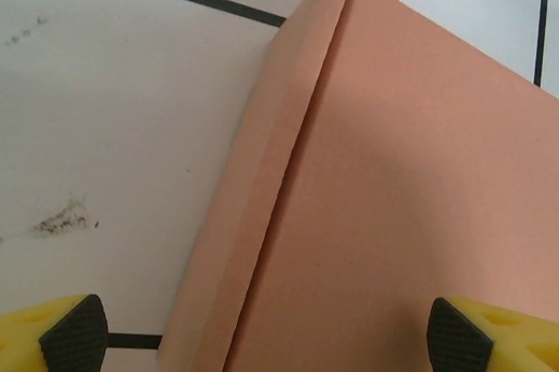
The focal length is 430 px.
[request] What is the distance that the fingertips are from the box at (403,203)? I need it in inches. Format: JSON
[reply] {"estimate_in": 1.6}
